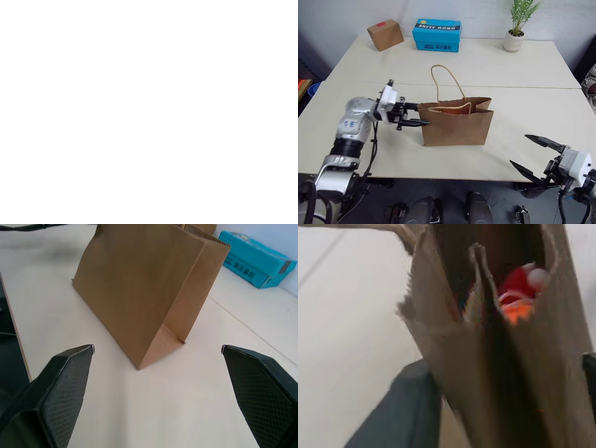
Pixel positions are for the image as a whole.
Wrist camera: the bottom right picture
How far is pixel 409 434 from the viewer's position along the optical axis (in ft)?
0.212

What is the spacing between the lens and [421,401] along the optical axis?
7.1 centimetres

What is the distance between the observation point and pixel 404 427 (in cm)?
6.6

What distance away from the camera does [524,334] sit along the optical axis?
7.7 cm

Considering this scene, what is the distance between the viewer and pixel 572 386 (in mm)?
88

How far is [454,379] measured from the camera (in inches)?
3.00

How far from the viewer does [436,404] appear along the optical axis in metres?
0.079

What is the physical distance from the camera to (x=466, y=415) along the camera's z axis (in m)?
0.082

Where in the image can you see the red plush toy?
[519,281]

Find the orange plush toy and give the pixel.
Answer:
[515,310]
